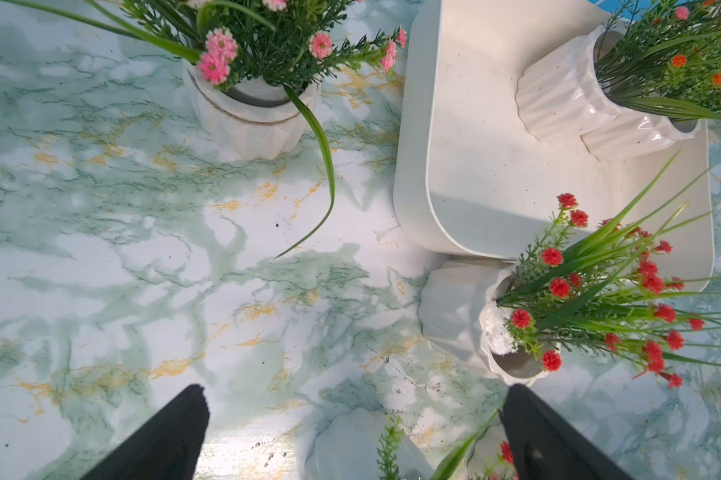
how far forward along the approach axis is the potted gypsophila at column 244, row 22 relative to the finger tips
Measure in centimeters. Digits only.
9.4
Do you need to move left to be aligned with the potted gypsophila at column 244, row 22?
Yes.
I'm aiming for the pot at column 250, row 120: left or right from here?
left
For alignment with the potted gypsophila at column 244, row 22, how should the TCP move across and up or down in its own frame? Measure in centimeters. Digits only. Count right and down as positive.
(-4.5, -10.2)
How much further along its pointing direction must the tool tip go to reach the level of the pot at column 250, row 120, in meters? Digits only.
0.133
